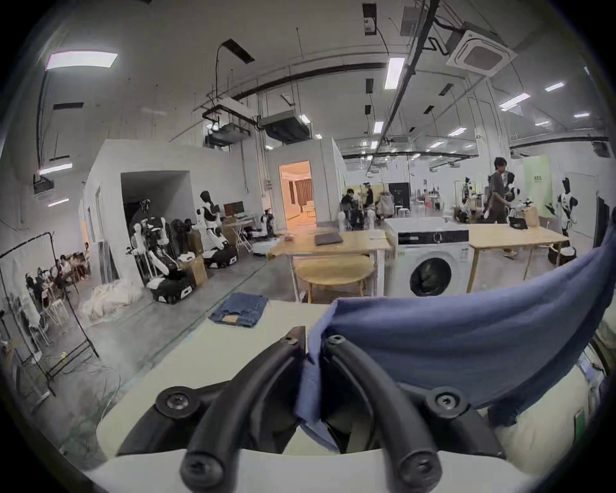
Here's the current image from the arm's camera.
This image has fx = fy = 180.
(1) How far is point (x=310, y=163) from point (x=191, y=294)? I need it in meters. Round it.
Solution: Somewhere around 5.25 m.
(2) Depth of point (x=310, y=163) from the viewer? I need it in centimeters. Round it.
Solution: Roughly 575 cm from the viewpoint.
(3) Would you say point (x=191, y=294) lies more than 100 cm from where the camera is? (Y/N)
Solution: Y
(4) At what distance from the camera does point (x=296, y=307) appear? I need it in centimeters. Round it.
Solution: Depth: 93 cm.
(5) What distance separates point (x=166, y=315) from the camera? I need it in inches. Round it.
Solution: That's 71 in.
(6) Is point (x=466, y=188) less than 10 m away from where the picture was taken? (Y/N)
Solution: Y
